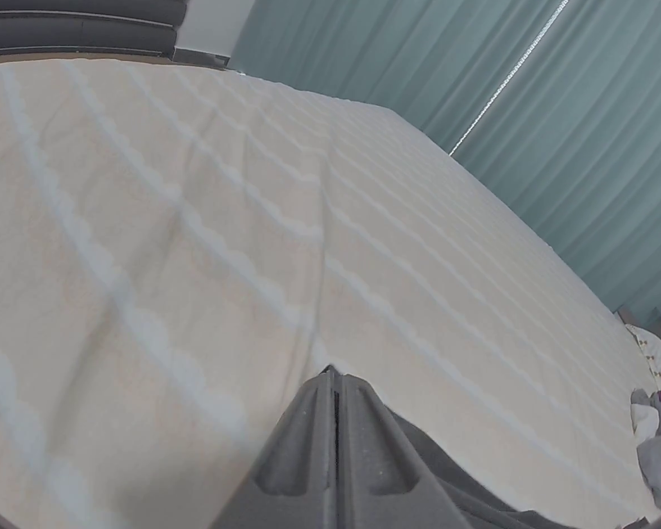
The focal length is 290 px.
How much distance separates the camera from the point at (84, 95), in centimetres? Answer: 21.4 cm
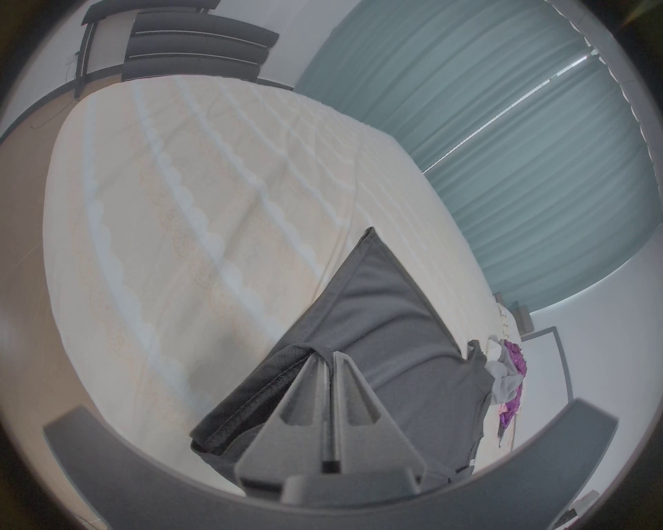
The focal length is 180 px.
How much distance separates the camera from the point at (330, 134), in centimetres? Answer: 36.7 cm
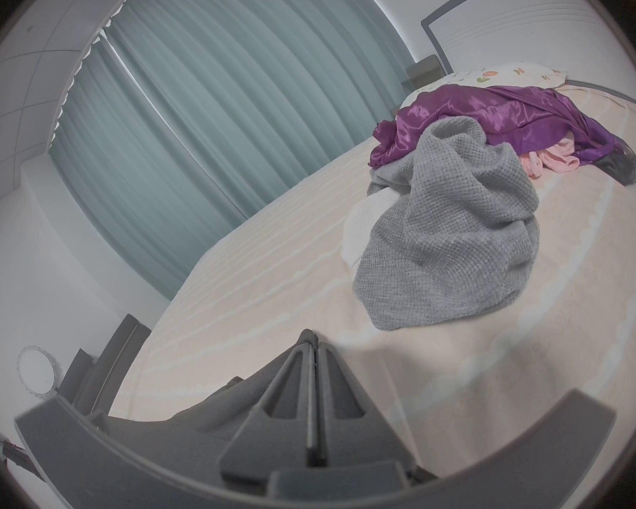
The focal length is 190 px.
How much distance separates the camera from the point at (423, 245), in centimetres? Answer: 12.8 cm
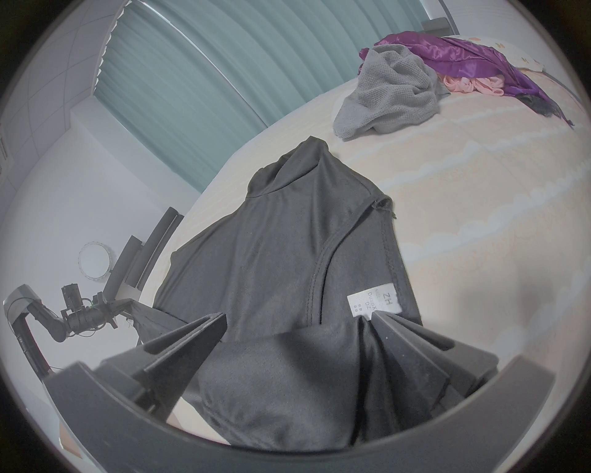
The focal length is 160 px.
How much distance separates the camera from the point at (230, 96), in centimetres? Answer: 110.8 cm
